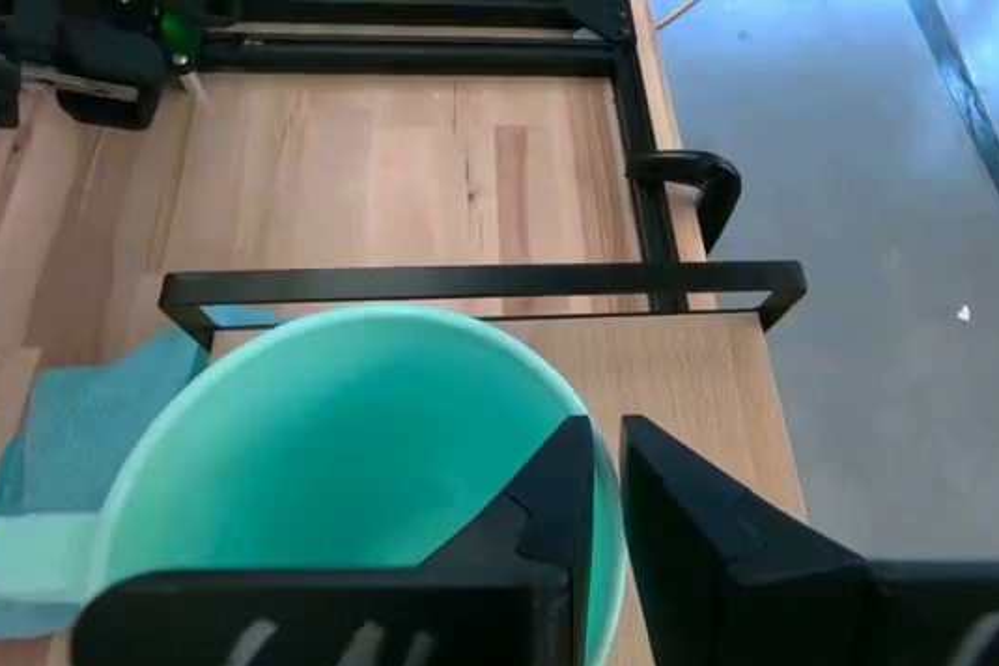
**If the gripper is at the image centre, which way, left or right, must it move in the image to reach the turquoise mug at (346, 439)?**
Left.

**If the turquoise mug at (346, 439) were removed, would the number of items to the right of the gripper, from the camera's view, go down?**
No.

